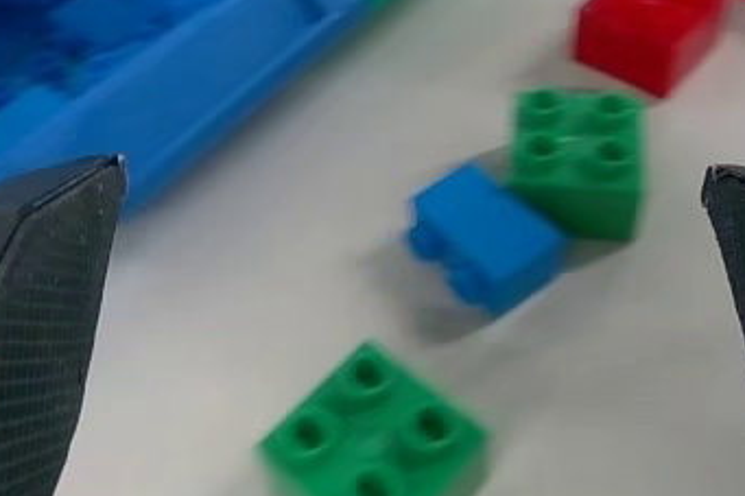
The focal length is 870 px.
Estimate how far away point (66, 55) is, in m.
0.257
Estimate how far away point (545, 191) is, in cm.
20.2
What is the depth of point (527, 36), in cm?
26.7
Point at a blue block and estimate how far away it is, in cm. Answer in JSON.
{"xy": [499, 252], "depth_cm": 19.3}
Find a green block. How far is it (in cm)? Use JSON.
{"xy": [379, 459], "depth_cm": 15.6}
